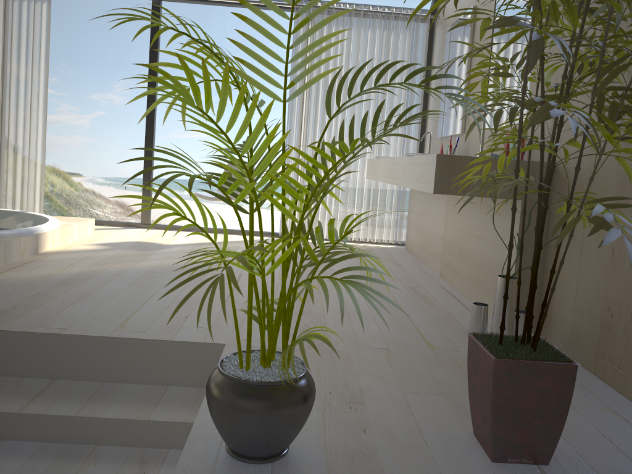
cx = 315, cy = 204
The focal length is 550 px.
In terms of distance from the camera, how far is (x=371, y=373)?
184cm

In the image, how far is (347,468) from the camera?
1.25 metres

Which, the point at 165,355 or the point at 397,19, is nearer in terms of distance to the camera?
the point at 165,355

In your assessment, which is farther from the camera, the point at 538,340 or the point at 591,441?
the point at 591,441

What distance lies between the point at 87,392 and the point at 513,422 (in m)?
1.43

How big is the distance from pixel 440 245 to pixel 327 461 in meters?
2.59

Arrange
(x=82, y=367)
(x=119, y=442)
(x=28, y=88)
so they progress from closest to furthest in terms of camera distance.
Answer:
(x=119, y=442)
(x=82, y=367)
(x=28, y=88)

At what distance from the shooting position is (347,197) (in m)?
4.88

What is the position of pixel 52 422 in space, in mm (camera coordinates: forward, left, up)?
(1752, 846, -700)

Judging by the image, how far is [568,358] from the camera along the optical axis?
1.30m

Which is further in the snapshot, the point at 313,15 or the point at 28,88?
the point at 28,88

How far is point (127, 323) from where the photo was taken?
2186 mm

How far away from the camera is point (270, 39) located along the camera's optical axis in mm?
1134

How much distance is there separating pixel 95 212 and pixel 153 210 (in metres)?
1.46

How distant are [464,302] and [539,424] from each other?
5.61 ft

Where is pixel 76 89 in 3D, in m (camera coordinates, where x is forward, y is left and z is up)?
(13.70, 6.00, 2.87)

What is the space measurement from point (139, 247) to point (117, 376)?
2.02 metres

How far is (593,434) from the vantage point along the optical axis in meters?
1.52

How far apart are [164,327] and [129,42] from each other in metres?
13.6

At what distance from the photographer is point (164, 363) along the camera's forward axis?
6.65 ft

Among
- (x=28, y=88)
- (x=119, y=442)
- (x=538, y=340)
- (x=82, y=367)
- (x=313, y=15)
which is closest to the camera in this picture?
(x=313, y=15)

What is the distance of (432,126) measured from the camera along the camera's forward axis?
4.73 metres

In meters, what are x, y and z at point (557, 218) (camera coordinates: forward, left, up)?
(2.36, -1.04, -0.06)
